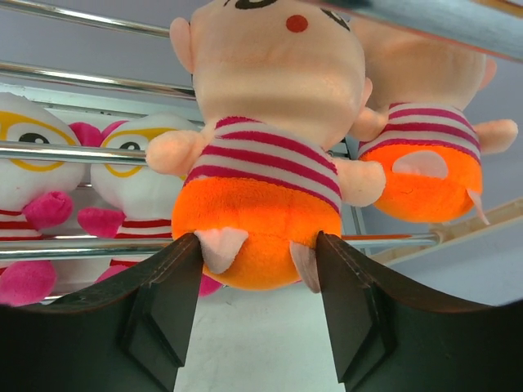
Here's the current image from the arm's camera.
So how far away from us is the peach-faced doll seen at (269, 163) in this picture, in cm?
Its depth is about 13.6 centimetres.
Find the depth of the point at (364, 341). Give it in cm.
Roughly 7.9 centimetres.
I'd like the distance from the camera to the point at (61, 187). Give it in cm.
That's 27.9 centimetres.
